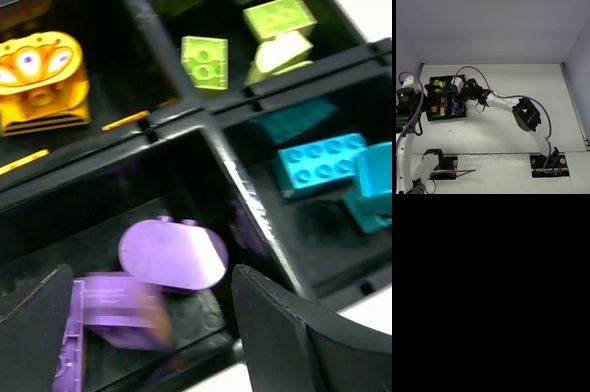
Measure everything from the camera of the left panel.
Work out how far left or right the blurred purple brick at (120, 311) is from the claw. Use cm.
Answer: 1.6 cm left
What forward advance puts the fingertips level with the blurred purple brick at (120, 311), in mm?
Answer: 15 mm
